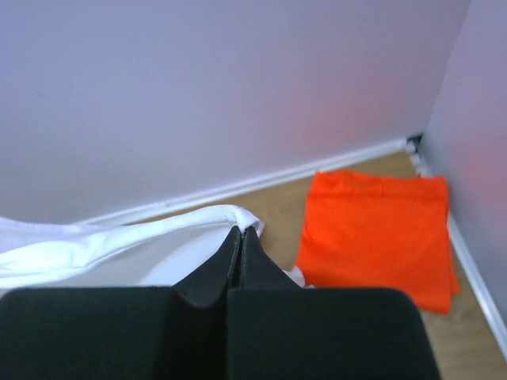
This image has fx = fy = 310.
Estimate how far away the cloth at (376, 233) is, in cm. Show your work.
True size ≈ 22.6 cm
Endpoints: (304, 221), (450, 246)
Size in the image = √((450 − 304)² + (246 − 221)²) = 148 px
Depth = focal length × true size / size in the image = 310 × 22.6 / 148 = 47.3 cm
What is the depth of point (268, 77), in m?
0.42
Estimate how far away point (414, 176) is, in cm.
55.6
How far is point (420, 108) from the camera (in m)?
0.52
